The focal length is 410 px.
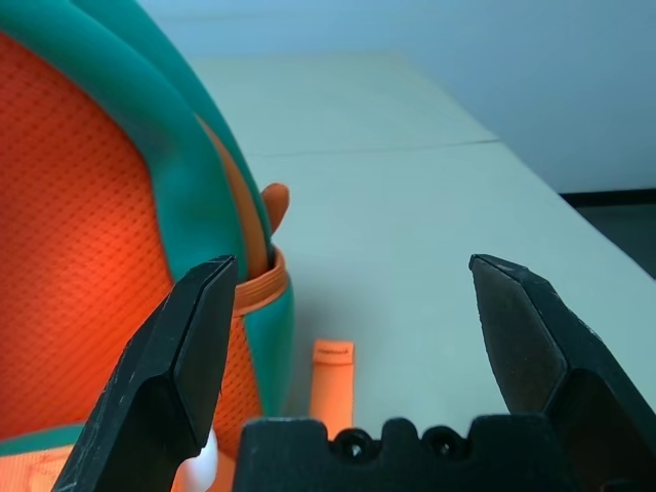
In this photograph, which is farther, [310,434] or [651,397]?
[651,397]

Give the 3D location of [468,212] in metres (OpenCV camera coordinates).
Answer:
(0.146, -0.033, 0.402)

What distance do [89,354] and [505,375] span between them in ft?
0.473

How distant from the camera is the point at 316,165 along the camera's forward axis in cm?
49.7

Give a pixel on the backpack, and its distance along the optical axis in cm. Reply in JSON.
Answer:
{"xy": [103, 257], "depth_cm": 14.3}

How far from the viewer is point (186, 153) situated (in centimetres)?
13.4

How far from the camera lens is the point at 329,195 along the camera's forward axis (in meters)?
0.436

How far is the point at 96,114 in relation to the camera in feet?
0.410

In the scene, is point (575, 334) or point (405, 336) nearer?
point (575, 334)

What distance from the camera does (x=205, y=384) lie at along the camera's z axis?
0.091m

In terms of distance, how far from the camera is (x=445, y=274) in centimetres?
33.0

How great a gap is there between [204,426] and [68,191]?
93mm

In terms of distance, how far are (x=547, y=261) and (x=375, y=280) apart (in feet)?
0.505

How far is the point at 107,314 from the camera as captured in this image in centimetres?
14.9

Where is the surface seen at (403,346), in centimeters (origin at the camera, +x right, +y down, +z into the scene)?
(5.5, 6.8, 27.2)

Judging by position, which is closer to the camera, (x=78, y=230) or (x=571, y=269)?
(x=78, y=230)

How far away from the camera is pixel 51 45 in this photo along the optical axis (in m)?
0.109
